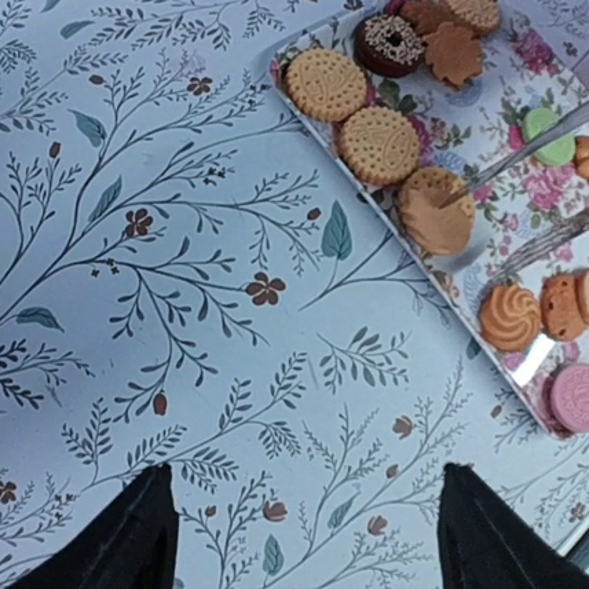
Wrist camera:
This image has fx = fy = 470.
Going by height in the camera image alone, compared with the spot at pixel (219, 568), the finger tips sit higher.
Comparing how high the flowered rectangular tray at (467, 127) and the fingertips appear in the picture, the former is higher.
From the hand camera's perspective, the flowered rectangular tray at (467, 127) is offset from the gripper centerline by 4 cm up.
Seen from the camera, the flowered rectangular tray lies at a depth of 29 cm.
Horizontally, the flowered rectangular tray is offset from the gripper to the right.
